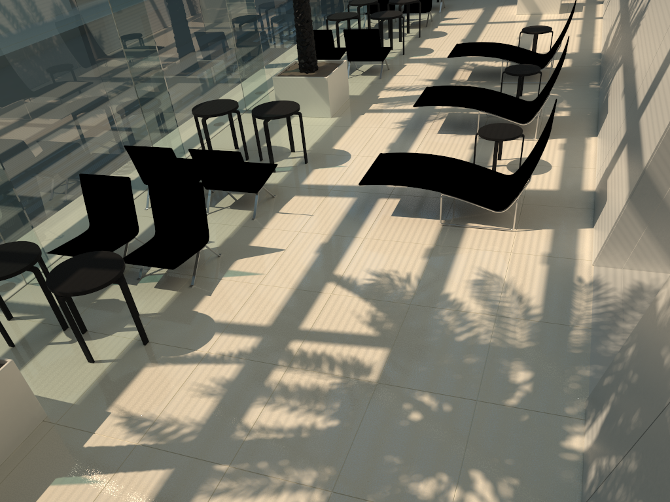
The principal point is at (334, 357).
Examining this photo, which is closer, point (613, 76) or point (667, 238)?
point (667, 238)

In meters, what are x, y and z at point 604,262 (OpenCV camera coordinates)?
(2.70, -0.95, 5.71)

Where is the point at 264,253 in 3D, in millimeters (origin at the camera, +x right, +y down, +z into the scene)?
(-806, -1182, 6533)

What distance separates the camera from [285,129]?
31.2 ft

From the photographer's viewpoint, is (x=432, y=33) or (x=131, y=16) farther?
(x=432, y=33)

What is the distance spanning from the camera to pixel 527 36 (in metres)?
12.5

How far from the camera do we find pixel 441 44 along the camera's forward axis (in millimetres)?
12670

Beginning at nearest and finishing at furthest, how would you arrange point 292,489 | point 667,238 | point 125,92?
point 292,489, point 667,238, point 125,92

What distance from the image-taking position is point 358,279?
19.6 feet

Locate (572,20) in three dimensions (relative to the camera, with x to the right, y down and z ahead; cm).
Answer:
(551, -780, 1321)

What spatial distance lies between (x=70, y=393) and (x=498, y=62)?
10376 mm

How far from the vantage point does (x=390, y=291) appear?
576cm

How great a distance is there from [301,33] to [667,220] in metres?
6.80

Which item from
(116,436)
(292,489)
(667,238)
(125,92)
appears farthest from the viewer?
(125,92)

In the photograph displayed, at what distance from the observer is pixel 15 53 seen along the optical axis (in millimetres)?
5902

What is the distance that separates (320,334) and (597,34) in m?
11.1

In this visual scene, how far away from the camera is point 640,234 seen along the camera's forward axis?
5.41m

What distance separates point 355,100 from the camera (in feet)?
33.8

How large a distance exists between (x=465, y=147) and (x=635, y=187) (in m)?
3.58

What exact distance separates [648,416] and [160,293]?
187 inches

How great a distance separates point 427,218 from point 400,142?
2.42m

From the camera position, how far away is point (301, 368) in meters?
5.01

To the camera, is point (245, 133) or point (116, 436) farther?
point (245, 133)
